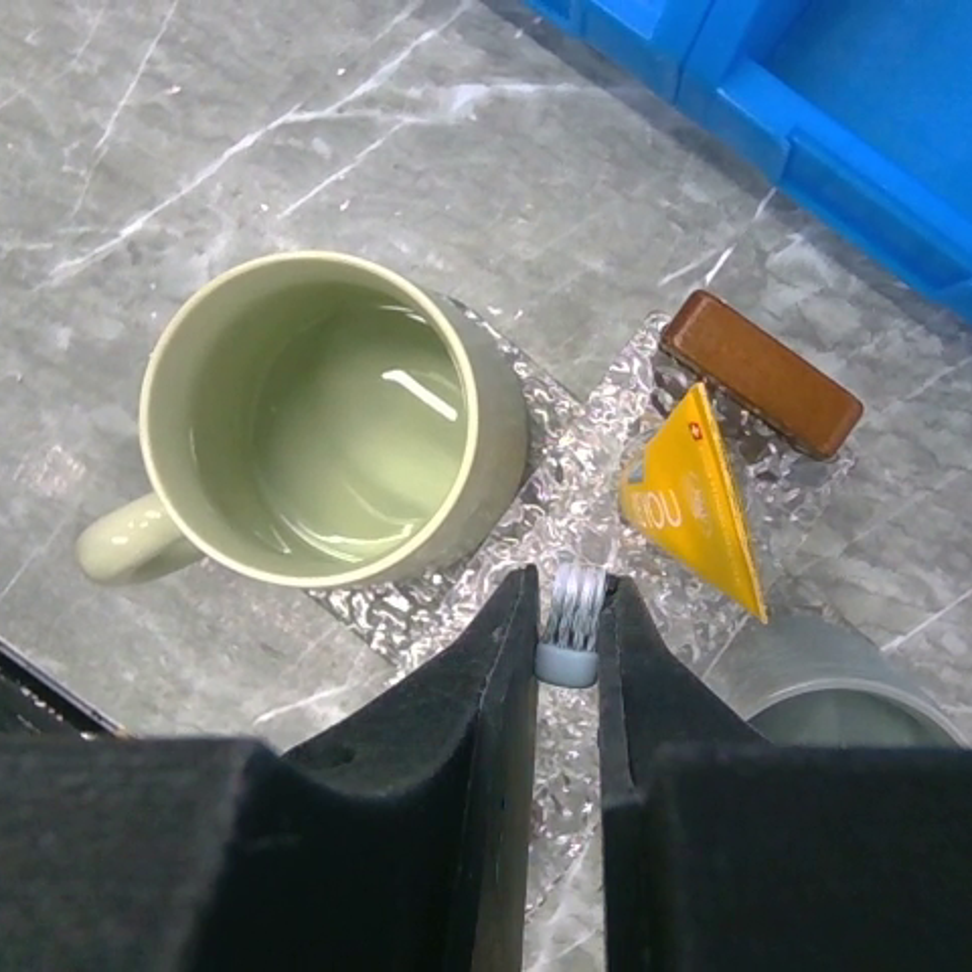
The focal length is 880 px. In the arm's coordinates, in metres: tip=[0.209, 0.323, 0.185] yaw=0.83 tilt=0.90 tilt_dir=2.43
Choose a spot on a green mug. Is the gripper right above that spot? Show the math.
Green mug: pixel (335, 416)
Going straight down, the gripper lands at: (603, 550)
Offset right in the picture ~ -0.096 m
Offset up in the picture ~ 0.047 m
Picture right, in the arm's axes = (cos(yaw), sin(yaw)) = (cos(0.83), sin(0.83)) = (0.675, 0.738)
Picture up, in the arm's axes = (-sin(yaw), cos(yaw)) = (-0.738, 0.675)
Move = offset right * picture right + offset up * picture up = -0.096 * (0.675, 0.738) + 0.047 * (-0.738, 0.675) = (-0.099, -0.039) m
Goal = tip + move = (0.209, 0.323) + (-0.099, -0.039) = (0.110, 0.284) m
Distance to move = sqrt((-0.099)**2 + (-0.039)**2) = 0.106 m
Lined up (within 0.02 m)? 0.106 >= 0.02, so no
